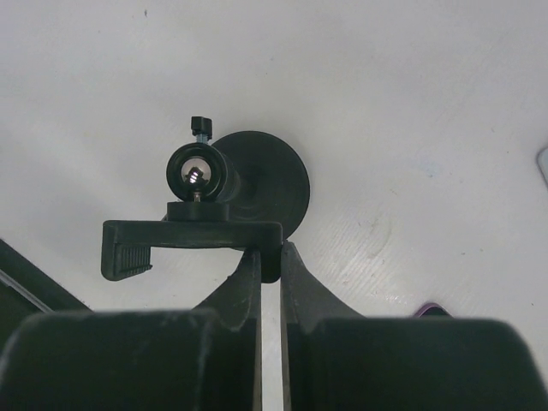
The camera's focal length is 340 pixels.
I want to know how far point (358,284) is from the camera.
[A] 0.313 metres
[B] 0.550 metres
A
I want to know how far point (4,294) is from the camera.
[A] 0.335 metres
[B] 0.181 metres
A
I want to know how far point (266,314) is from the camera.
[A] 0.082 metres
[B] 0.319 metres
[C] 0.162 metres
B
